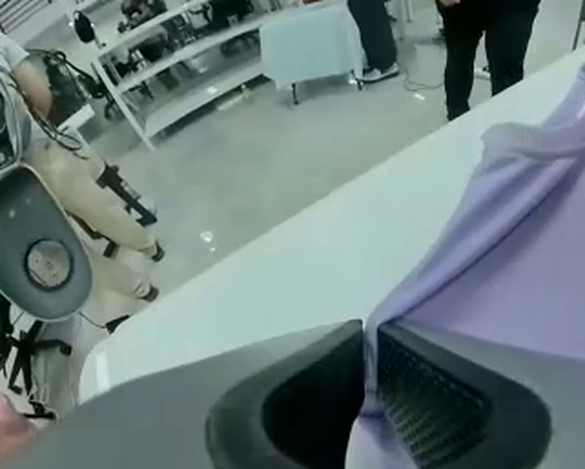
**How far off is the spot at pixel x=338, y=210 from whoever took this picture (m)? Number only.**
0.18

**Is the spot at pixel x=237, y=340 nearer the camera than the spot at pixel x=266, y=73, or is it the reverse?**
spot at pixel x=237, y=340

**How much further from the lens than the spot at pixel x=205, y=232 is the spot at pixel x=206, y=188 (m)? Number only.**
0.26

**How far away does the spot at pixel x=443, y=117 sit from the point where this was shot (m)? Number only.**
1.39

**If you stretched a string from the spot at pixel x=279, y=161 straight to the spot at pixel x=205, y=232, how long would it be (m)? Number only.**
0.61

**How far does the camera sit from the spot at pixel x=279, y=161 (m)? Number only.**
1.70

